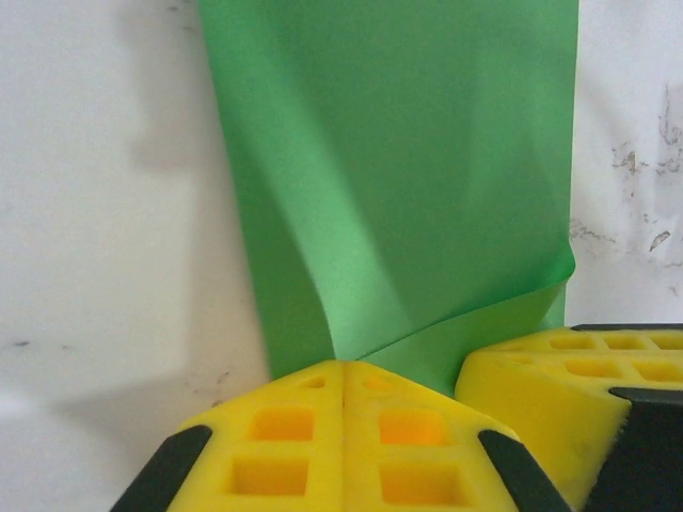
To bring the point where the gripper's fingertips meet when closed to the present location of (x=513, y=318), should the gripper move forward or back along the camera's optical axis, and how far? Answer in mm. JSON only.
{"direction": "forward", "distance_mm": 22}

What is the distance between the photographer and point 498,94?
99 mm

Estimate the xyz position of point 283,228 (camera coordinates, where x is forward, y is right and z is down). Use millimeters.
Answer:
(78, -11, -5)

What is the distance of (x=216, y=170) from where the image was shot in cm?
7.0

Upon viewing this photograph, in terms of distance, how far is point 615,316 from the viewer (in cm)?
15.3

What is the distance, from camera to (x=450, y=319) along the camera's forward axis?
10.6cm

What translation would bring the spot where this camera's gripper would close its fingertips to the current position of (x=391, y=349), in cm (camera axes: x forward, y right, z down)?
(0.3, 1.1, -0.7)

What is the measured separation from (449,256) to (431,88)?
0.04 metres

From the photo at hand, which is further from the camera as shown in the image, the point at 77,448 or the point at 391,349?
the point at 391,349

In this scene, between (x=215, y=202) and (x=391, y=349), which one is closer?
(x=215, y=202)

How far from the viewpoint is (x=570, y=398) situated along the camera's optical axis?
0.08 metres

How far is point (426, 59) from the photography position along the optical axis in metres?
0.09

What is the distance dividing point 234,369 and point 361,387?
0.080 ft

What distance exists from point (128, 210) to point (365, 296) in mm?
49

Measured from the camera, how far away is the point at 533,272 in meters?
0.12

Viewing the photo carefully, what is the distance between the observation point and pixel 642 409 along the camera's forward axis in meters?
0.08

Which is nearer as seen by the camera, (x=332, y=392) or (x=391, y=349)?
(x=332, y=392)

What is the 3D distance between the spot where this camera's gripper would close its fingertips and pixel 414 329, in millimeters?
22

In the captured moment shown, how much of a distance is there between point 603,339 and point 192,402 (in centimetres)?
10.4

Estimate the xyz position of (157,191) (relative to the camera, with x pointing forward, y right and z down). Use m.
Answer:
(0.066, -0.029, -0.010)

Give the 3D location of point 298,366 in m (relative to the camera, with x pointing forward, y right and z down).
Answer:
(0.086, -0.009, 0.023)

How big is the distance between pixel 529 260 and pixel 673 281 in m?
0.10

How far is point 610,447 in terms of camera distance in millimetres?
79

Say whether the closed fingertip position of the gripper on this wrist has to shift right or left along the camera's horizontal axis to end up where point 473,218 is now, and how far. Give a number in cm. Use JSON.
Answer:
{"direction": "right", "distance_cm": 3.2}
